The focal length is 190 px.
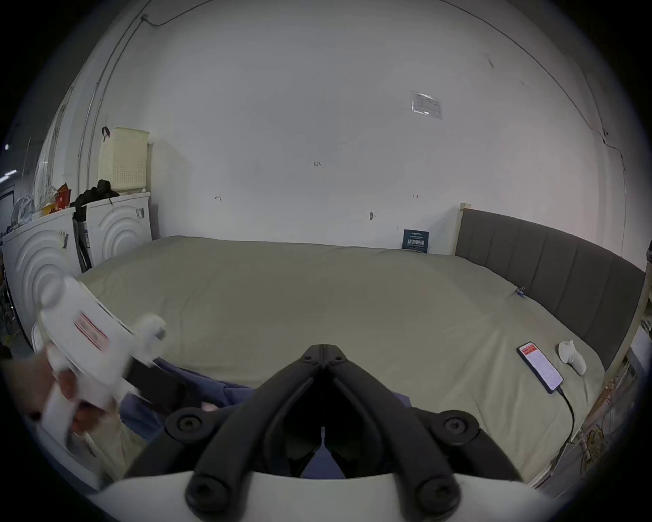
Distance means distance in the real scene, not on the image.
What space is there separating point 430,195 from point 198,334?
1.291m

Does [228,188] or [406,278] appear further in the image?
[228,188]

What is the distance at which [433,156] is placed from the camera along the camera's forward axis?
0.961m

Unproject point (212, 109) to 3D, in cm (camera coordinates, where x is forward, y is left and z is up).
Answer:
(87.9, 76.4, 101.7)

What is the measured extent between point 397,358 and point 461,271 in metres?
0.649

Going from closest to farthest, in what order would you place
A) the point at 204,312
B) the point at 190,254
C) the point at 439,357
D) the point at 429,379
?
the point at 429,379 → the point at 439,357 → the point at 204,312 → the point at 190,254

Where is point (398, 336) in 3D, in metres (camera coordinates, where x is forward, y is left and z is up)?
(0.371, -0.153, -0.160)

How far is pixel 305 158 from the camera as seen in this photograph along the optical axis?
3.295 ft

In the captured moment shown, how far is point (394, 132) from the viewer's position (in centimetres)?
93.2

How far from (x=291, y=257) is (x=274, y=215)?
407 mm

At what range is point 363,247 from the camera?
1098mm

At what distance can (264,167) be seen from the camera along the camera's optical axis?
1022mm

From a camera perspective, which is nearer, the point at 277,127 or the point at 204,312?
the point at 204,312

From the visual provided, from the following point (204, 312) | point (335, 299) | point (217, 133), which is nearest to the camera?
point (204, 312)

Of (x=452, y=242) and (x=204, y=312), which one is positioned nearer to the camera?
(x=204, y=312)

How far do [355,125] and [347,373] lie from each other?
3.958 feet

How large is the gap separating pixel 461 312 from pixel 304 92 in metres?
1.327

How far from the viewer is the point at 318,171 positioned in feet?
3.368

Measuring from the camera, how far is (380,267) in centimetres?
77.5

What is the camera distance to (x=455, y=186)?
1.009 meters

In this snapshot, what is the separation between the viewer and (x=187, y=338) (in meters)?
0.304

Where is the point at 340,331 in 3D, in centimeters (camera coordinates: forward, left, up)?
(38.8, -3.1, -14.6)

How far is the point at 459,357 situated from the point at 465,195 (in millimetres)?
1167
